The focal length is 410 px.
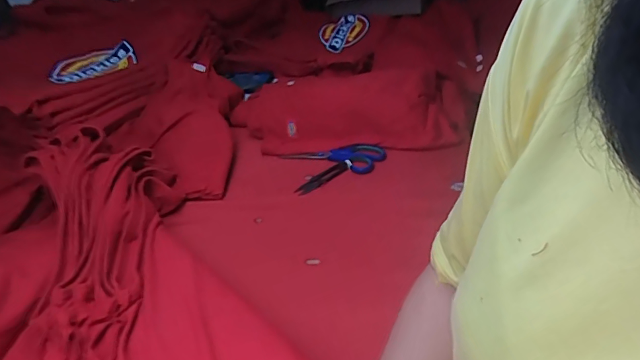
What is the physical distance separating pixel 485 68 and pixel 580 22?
2.715 feet

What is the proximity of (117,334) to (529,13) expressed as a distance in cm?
45.2

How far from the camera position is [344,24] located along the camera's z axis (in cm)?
116.4

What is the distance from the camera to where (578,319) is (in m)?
0.18

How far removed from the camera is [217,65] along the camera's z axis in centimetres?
103.0

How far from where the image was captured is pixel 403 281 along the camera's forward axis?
513mm

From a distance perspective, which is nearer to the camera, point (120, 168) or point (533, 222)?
point (533, 222)

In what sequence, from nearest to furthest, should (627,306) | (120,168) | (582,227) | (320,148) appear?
(627,306)
(582,227)
(120,168)
(320,148)

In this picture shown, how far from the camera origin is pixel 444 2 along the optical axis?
1145 mm

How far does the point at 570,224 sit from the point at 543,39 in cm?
9.7

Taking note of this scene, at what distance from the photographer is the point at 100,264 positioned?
0.49m

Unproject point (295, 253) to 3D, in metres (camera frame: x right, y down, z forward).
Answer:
(-0.033, 0.099, 0.548)

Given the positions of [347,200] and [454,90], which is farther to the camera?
[454,90]

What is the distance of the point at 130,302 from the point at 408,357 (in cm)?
30.8

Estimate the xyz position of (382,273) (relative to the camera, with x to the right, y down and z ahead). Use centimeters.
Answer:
(7.9, 11.9, 52.0)

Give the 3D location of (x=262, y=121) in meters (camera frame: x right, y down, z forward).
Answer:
(-0.112, -0.114, 0.795)

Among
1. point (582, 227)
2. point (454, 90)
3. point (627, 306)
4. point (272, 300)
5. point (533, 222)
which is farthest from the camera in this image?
point (454, 90)

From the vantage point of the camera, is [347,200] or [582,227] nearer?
[582,227]

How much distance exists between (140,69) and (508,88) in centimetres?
80.8

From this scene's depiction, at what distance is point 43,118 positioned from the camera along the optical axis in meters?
0.65

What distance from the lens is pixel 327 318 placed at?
0.48 metres

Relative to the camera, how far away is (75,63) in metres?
0.85

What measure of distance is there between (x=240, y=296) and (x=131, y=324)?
0.393ft
